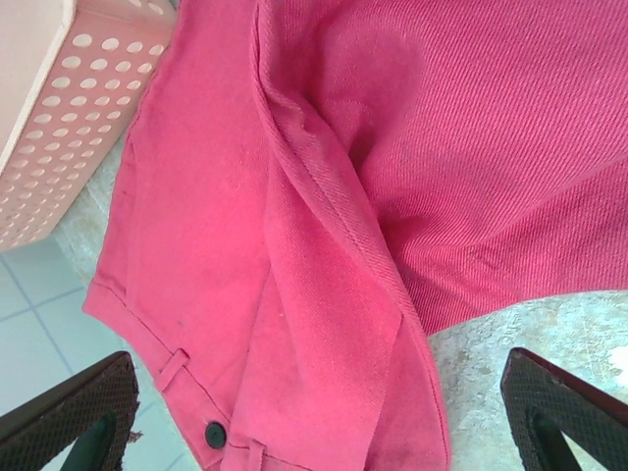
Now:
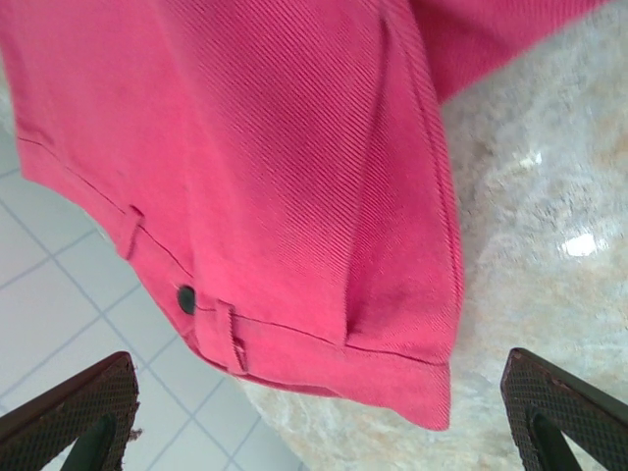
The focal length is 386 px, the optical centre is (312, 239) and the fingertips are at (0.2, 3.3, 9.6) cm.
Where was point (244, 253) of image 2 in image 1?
[299, 412]
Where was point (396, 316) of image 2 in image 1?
[402, 469]
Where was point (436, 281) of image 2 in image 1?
[431, 445]
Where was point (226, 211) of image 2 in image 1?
[289, 379]
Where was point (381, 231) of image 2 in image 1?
[394, 403]
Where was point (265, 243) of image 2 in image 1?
[319, 409]
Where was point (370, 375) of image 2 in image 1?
out of view
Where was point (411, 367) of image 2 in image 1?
out of view
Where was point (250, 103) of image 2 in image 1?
[327, 323]
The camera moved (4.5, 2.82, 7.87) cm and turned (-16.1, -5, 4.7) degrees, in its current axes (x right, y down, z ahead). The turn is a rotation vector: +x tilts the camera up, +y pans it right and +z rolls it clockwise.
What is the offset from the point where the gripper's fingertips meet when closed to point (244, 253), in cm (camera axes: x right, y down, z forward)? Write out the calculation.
In image 1: (299, 412)
Lens distortion: small
With the camera's turn undone = (299, 412) rotated by (16.1, 5, -4.7) degrees = (341, 293)
Shift in x = 341 - 244 = 97 px
Pixels from centre = 341 - 312 = 29 px
Depth = (focal length * move right - pixels from centre * move ahead) / shift = (386 * 4.5 - 29 * 7.87) / 97 = (1737 - 228.23) / 97 = 1508.77 / 97 = 15.6 cm
Right of the camera = (x - centre x) * depth / focal length = (244 - 312) * 15.6 / 386 = -2.7 cm
Down from the camera = (y - centre y) * depth / focal length = (253 - 239) * 15.6 / 386 = 0.6 cm
Offset = (right, down, depth) - fingertips = (-2.7, 0.6, 15.6) - (0.2, 3.3, 9.6) = (-2.9, -2.7, 6.0) cm
If I closed now, would that point be between the fingertips? no
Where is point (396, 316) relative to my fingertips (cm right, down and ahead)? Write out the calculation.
In image 1: (402, 469)
Lens distortion: small
With the camera's turn undone = (402, 469) rotated by (16.1, 5, -4.7) degrees = (439, 336)
Shift in x = 439 - 396 = 43 px
Pixels from centre = 439 - 312 = 127 px
Depth = (focal length * move right - pixels from centre * move ahead) / shift = (386 * 4.5 - 127 * 7.87) / 43 = (1737 - 999.49) / 43 = 737.51 / 43 = 17.2 cm
Right of the camera = (x - centre x) * depth / focal length = (396 - 312) * 17.2 / 386 = 3.7 cm
Down from the camera = (y - centre y) * depth / focal length = (316 - 239) * 17.2 / 386 = 3.4 cm
Offset = (right, down, depth) - fingertips = (3.7, 3.4, 17.2) - (0.2, 3.3, 9.6) = (3.5, 0.1, 7.6) cm
If I closed now, would that point be between the fingertips? no
